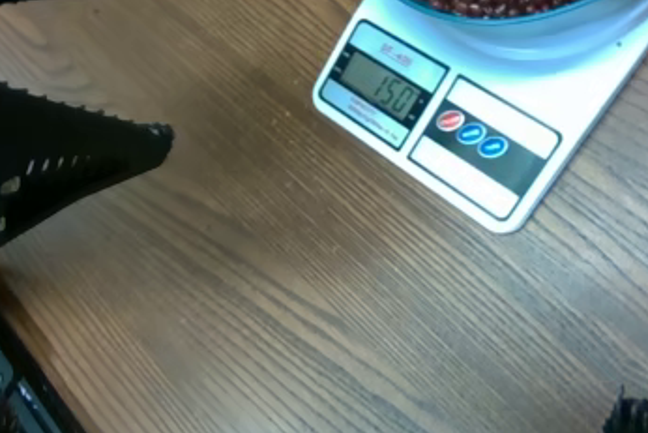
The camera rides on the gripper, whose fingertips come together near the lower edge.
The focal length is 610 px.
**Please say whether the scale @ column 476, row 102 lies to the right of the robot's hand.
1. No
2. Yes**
2

